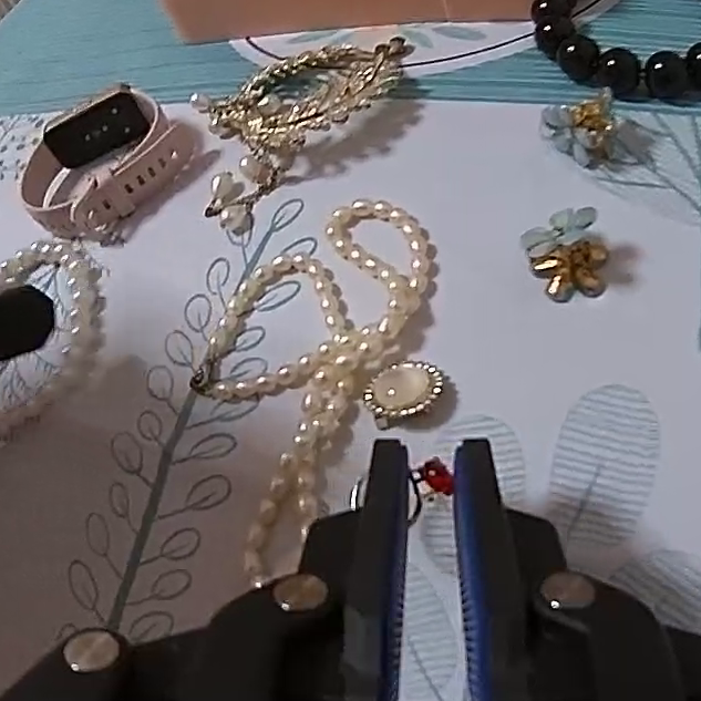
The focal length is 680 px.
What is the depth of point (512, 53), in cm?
23.6
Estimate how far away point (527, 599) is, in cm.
8.1
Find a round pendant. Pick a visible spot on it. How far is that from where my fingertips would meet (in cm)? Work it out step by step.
Where the fingertips would meet: pixel (434, 468), depth ~ 12.9 cm
Round pendant: pixel (403, 391), depth ~ 16.2 cm
Ahead = object depth - fingertip depth = 16.2 - 12.9 = 3.3 cm
Right of the fingertips ~ -0.7 cm
Down from the fingertips ~ -1.0 cm
Distance = sqrt(ahead**2 + right**2 + down**2) = sqrt(3.3**2 + (-0.7)**2 + (-1.0)**2) = 3.5 cm
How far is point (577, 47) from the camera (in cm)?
21.2
